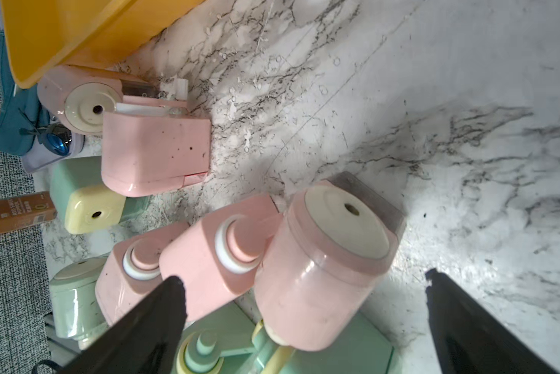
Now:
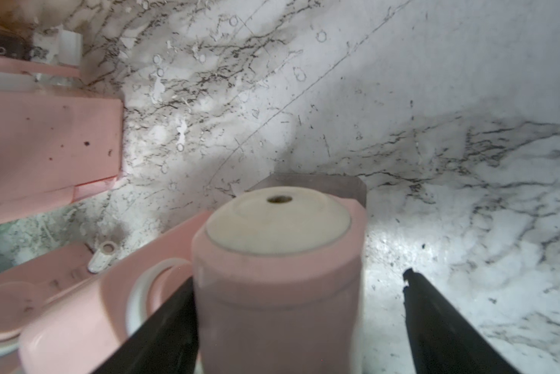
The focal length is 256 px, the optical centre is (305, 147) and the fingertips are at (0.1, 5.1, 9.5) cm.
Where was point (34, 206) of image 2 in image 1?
[163, 186]
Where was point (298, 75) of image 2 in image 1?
[322, 90]
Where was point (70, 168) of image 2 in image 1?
[182, 163]
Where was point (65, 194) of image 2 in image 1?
[179, 180]
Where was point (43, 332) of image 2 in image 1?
[174, 252]
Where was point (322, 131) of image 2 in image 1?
[341, 129]
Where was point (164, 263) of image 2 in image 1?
[235, 216]
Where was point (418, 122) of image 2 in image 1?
[411, 116]
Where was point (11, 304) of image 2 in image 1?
[151, 249]
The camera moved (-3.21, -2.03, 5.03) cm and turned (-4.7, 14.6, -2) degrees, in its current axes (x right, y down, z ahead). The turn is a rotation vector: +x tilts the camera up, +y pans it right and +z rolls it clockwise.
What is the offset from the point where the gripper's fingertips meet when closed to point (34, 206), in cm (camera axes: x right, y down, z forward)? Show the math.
In image 1: (163, 186)
Lens distortion: small
With the camera's turn undone = (163, 186) rotated by (4.7, -14.6, 2) degrees = (62, 163)
Parallax in y = 163 - 206 = -43 px
Pixels from centre = 163 - 147 = 16 px
Depth = (focal length × move down - pixels from centre × move ahead) / parallax = (256 × (-2.03) - 16 × 5.03) / (-43) = (-519.68 - 80.48) / (-43) = -600.16 / (-43) = 14.0 cm
Right of the camera = (x - centre x) × depth / focal length = (34 - 305) × 14.0 / 256 = -14.8 cm
Down from the camera = (y - centre y) × depth / focal length = (206 - 147) × 14.0 / 256 = 3.2 cm
From the fingertips = (right, down, depth) - fingertips = (-14.8, 3.2, 14.0) - (0.1, 5.1, 9.5) = (-14.9, -1.9, 4.5) cm
Between the fingers? no
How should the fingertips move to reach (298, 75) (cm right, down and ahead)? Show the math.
In image 1: (322, 90)
Lens distortion: small
With the camera's turn undone = (322, 90) rotated by (4.7, -14.6, 2) degrees = (258, 66)
Parallax in x = 258 - 298 = -40 px
Pixels from centre = 258 - 305 = -47 px
Depth = (focal length × move right - pixels from centre × move ahead) / parallax = (256 × (-3.21) - (-47) × 5.03) / (-40) = (-821.76 - (-236.41)) / (-40) = -585.35 / (-40) = 14.6 cm
Right of the camera ≈ -0.4 cm
Down from the camera ≈ -3.9 cm
From the fingertips = (right, down, depth) - fingertips = (-0.4, -3.9, 14.6) - (0.1, 5.1, 9.5) = (-0.5, -9.0, 5.1) cm
Between the fingers? no
